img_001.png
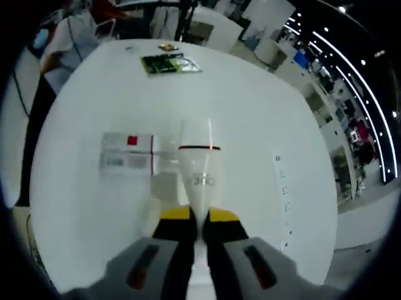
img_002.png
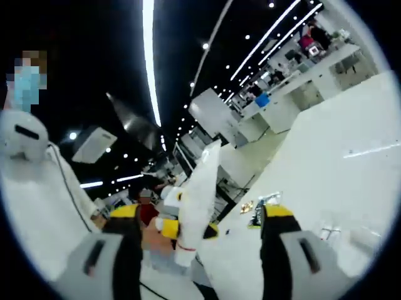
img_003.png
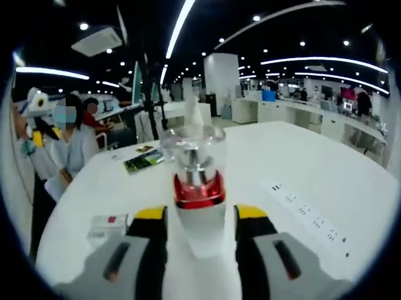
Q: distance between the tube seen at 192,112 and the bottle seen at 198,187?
2.4 inches
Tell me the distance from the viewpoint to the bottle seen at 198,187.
3.2 inches
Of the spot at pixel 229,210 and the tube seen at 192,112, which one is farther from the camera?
the spot at pixel 229,210
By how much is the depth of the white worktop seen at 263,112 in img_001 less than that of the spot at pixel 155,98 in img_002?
94.2 inches
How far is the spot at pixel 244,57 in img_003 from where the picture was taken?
164.0 inches
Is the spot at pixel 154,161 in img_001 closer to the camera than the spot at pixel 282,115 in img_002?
yes
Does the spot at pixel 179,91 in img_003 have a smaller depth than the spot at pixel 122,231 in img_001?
no
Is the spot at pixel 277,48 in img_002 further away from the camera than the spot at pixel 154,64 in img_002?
yes
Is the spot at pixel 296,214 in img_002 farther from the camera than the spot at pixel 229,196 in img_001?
yes
